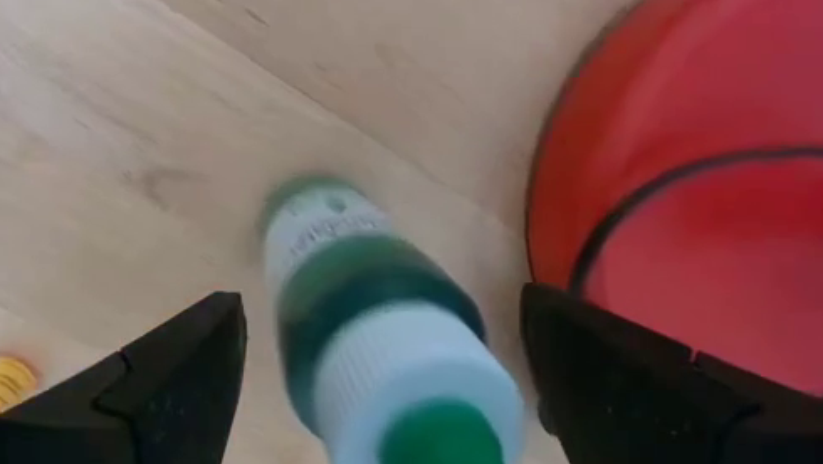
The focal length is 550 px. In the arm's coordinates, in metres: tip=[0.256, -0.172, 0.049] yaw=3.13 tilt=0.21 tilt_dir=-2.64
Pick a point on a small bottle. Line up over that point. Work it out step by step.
Small bottle: at (403, 390)
Where the gripper would land: (384, 303)
Offset right in the image ≈ -0.008 m, after correcting for the viewing angle (in raw pixels, the point is right of the landing spot)
Offset up in the image ≈ 0.005 m, after correcting for the viewing angle (in raw pixels, the point is below the landing spot)
Image right, in the arm's axes = (cos(yaw), sin(yaw)) = (cos(3.13), sin(3.13)) = (-1.000, 0.012)
Image up, in the arm's axes = (-sin(yaw), cos(yaw)) = (-0.012, -1.000)
Move = offset right × image right + offset up × image up = -0.008 × (-1.000, 0.012) + 0.005 × (-0.012, -1.000) = (0.008, -0.005) m
Goal = tip + move = (0.256, -0.172) + (0.008, -0.005) = (0.264, -0.177) m
Length of the move = √(0.008² + (-0.005)²) = 0.009 m
Lined up before the move (within 0.02 m)? 0.009 < 0.02, so yes
